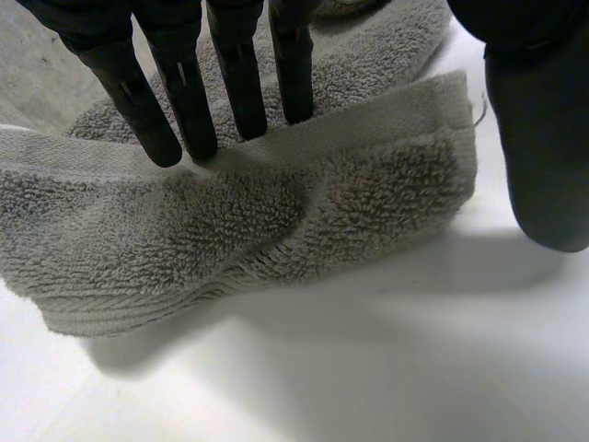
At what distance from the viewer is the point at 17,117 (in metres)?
0.575

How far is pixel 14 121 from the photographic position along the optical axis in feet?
1.878

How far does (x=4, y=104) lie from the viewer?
56.3 cm

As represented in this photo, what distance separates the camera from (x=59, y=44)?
2.001ft

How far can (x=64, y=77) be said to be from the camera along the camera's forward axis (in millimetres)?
619

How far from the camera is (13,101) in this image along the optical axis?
22.49 inches
